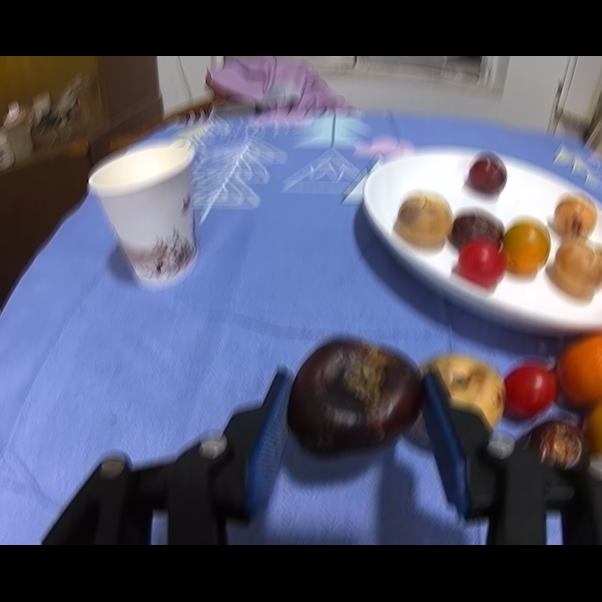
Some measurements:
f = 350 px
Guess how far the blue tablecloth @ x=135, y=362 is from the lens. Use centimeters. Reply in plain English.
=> In this image, the depth of the blue tablecloth @ x=135, y=362 is roughly 18.7 centimetres.
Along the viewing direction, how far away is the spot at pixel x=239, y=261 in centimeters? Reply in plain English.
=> Looking through the camera, the spot at pixel x=239, y=261 is about 25.2 centimetres away.
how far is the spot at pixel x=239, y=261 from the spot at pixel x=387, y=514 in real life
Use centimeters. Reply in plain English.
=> The 3D distance between the spot at pixel x=387, y=514 and the spot at pixel x=239, y=261 comes to 19.2 centimetres.
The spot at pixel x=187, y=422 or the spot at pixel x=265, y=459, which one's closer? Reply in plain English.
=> Between the spot at pixel x=187, y=422 and the spot at pixel x=265, y=459, the nearer to the camera turns out to be the spot at pixel x=265, y=459.
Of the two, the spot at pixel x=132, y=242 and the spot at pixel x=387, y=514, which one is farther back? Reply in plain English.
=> Between the spot at pixel x=132, y=242 and the spot at pixel x=387, y=514, the object deeper in the scene is the spot at pixel x=132, y=242.
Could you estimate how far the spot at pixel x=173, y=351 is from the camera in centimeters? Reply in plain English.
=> Along the camera's viewing axis, the spot at pixel x=173, y=351 is 19.4 centimetres out.
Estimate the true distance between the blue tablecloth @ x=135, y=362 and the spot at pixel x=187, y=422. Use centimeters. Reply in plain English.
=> The distance from the blue tablecloth @ x=135, y=362 to the spot at pixel x=187, y=422 is 5.3 centimetres.
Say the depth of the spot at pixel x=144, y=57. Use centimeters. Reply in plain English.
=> The range from the camera to the spot at pixel x=144, y=57 is 93.5 centimetres.
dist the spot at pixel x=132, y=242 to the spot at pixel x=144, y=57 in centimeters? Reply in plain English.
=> The vector from the spot at pixel x=132, y=242 to the spot at pixel x=144, y=57 has a length of 120.4 centimetres.
